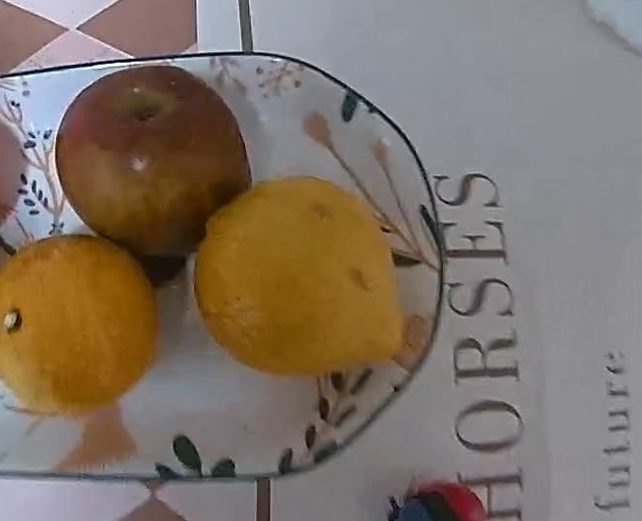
The depth of pixel (99, 423) is 19.5 centimeters.
Pixel (139, 1) is at a depth of 26.5 centimeters.
The camera depth at pixel (571, 350) is 23.6 centimeters.
The camera is separated from pixel (145, 52) by 25.6 centimeters.
The camera is separated from pixel (543, 431) by 22.5 centimeters.
Pixel (379, 172) lies at roughly 22.5 centimeters from the camera.
